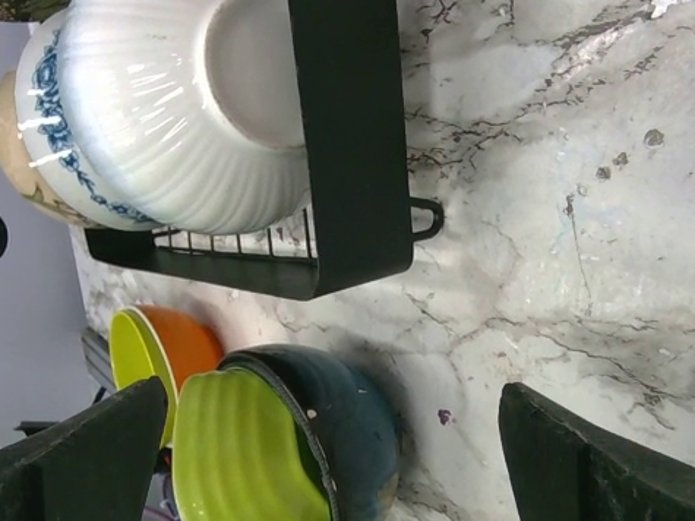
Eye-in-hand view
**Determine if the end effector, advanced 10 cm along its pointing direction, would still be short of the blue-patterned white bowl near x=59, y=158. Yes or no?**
Yes.

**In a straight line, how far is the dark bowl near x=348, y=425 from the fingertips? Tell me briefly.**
Around 11.7 cm, I'd say.

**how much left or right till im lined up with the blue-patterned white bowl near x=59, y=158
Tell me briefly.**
Approximately 13.3 cm to the left.

